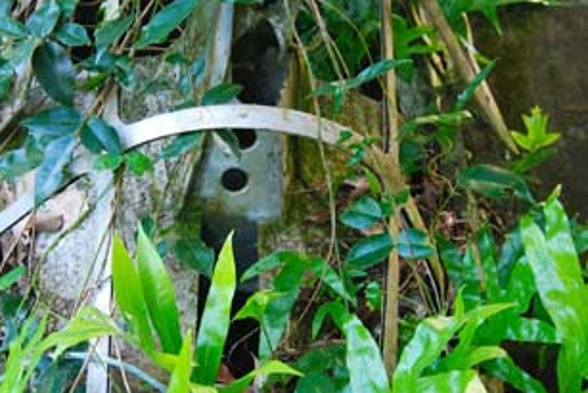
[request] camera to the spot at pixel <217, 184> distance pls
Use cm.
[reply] Its depth is about 206.5cm.
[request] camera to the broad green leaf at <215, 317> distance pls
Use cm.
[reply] Its depth is about 168.1cm.
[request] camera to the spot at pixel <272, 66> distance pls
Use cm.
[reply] Its depth is about 217.8cm.
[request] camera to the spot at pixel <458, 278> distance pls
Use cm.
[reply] Its depth is about 207.2cm.
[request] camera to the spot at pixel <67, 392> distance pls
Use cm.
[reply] Its depth is about 193.2cm.
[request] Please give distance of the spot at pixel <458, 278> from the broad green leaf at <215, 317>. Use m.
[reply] My estimate is 0.497m.
